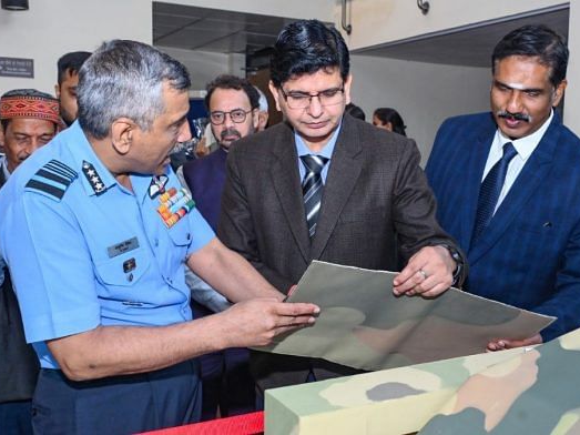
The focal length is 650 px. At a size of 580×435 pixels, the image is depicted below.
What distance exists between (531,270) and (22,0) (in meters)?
5.68

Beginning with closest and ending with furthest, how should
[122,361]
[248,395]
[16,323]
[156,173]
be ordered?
[122,361]
[156,173]
[16,323]
[248,395]

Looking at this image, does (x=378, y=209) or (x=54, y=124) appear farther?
(x=54, y=124)

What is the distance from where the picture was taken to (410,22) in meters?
6.79

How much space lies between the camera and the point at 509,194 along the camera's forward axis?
176 centimetres

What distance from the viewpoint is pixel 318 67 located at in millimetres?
1524

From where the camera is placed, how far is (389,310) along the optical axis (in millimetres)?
1404

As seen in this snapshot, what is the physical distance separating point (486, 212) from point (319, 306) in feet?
2.33

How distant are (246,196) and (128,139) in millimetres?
465

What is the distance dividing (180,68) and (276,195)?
451 millimetres

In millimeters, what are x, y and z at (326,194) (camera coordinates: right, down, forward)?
(91, -57, 1616)

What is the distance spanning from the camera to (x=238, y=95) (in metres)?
2.89

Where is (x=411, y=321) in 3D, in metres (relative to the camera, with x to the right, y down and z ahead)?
(0.28, 0.23, 1.46)

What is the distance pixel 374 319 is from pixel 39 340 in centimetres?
67

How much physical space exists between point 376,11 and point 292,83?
616cm

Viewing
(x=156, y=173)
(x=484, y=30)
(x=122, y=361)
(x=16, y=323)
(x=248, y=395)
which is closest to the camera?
(x=122, y=361)

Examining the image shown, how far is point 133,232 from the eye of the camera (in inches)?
54.6

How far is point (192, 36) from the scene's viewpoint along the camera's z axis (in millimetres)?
8875

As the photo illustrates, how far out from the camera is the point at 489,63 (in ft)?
28.4

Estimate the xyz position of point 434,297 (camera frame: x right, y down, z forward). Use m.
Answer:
(0.31, 0.17, 1.40)

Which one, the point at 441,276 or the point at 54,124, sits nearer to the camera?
the point at 441,276

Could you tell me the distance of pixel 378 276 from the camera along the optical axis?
4.23ft

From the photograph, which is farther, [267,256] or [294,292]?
[267,256]
